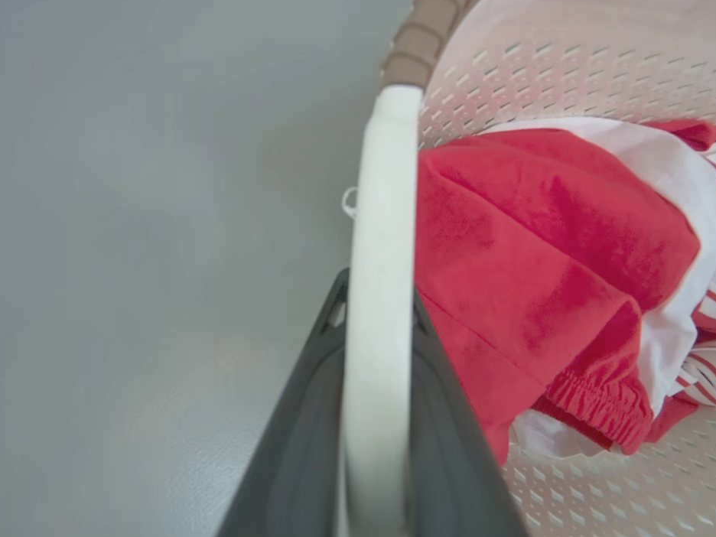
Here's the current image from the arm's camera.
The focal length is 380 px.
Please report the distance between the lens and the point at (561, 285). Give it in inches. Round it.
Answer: 6 inches
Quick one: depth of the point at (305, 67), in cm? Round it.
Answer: 20 centimetres
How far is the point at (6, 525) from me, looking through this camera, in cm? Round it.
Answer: 22 centimetres
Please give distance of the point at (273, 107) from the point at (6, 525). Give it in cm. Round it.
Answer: 30 centimetres
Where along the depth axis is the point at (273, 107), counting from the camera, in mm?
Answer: 205 millimetres
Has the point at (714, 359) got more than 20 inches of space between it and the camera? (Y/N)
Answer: N
